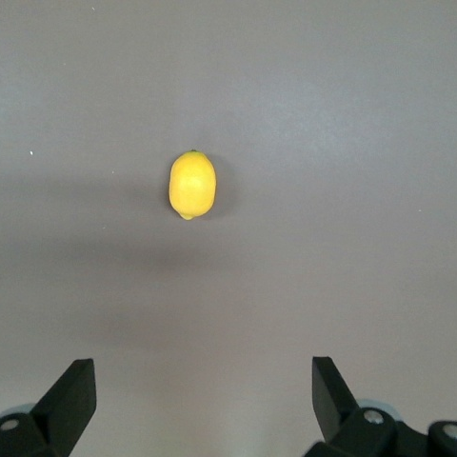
Input: How far in front of the tool tip does the lemon at (192, 185) sit along the gripper's axis, ignoring sideways offset (cm)? Roughly is fine.
Output: ~31 centimetres
Input: sideways + vertical offset from gripper axis to the lemon at (192, 185)
Give it in cm. Roughly is fine.
Output: 3 centimetres left, 8 centimetres up
